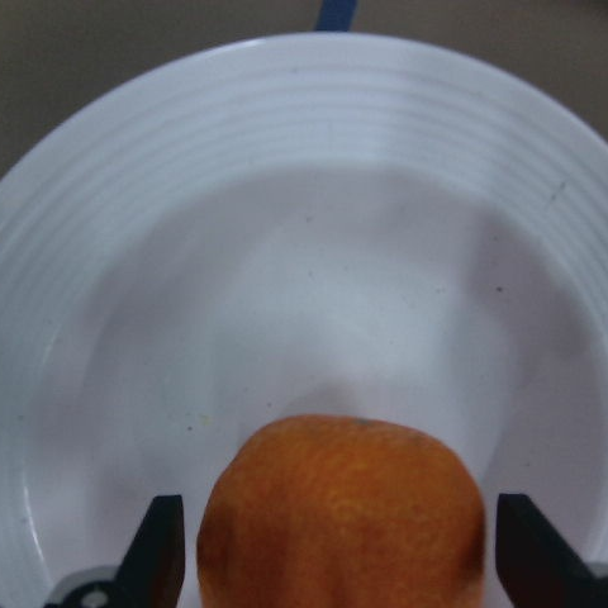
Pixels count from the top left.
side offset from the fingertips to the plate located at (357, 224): right: 0.6 cm
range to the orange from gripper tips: 3.9 cm
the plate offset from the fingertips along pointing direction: 1.0 cm
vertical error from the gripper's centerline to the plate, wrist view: up: 7.9 cm
